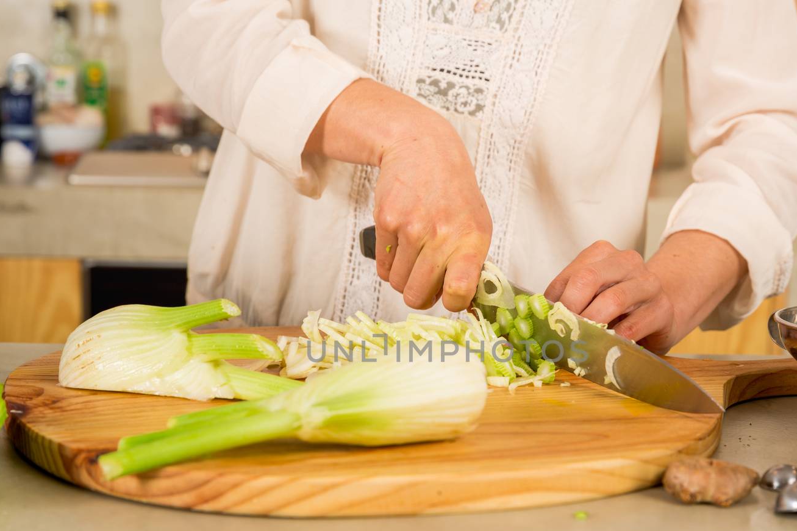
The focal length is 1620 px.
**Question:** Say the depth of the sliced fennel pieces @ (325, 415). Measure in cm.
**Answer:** 93 cm

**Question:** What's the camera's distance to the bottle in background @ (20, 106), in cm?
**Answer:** 230 cm

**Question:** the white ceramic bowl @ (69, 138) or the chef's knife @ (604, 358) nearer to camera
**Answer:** the chef's knife

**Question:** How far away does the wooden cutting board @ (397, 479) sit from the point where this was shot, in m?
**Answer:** 0.91 m

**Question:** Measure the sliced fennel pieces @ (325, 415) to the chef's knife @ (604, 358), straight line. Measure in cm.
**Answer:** 25 cm

